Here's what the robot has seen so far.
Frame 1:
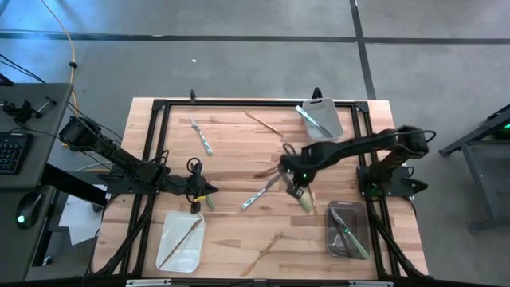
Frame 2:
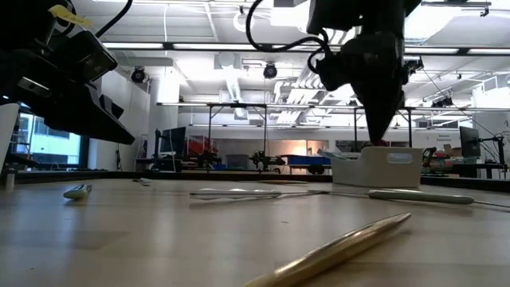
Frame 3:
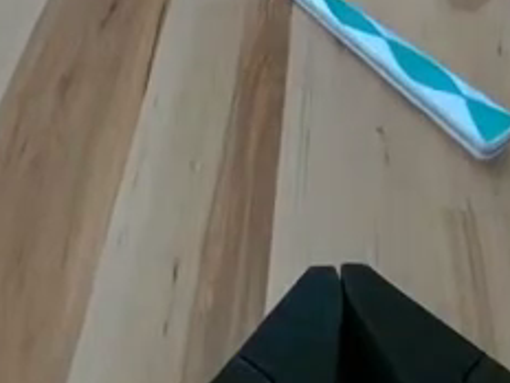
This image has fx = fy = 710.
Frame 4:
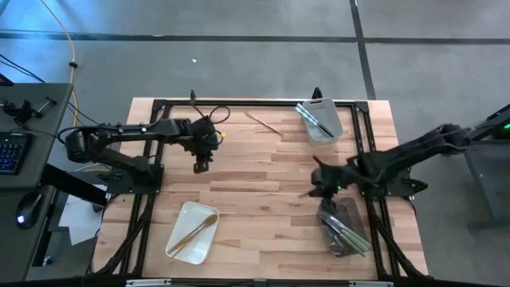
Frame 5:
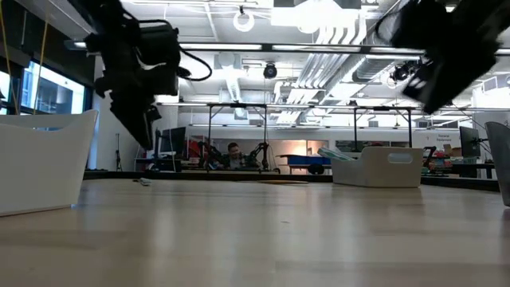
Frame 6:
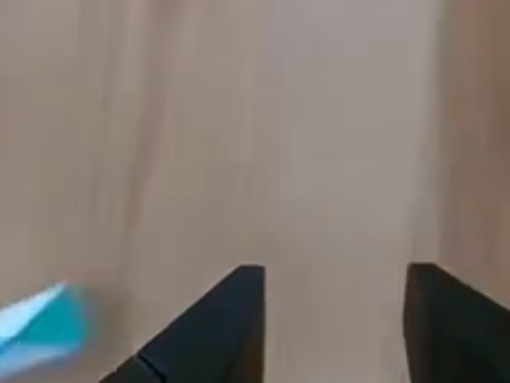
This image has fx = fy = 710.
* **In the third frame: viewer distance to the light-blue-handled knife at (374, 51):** 0.23 m.
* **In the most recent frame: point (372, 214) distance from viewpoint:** 0.17 m.
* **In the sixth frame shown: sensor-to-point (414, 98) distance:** 0.17 m.
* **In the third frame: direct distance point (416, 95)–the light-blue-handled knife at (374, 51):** 0.02 m.
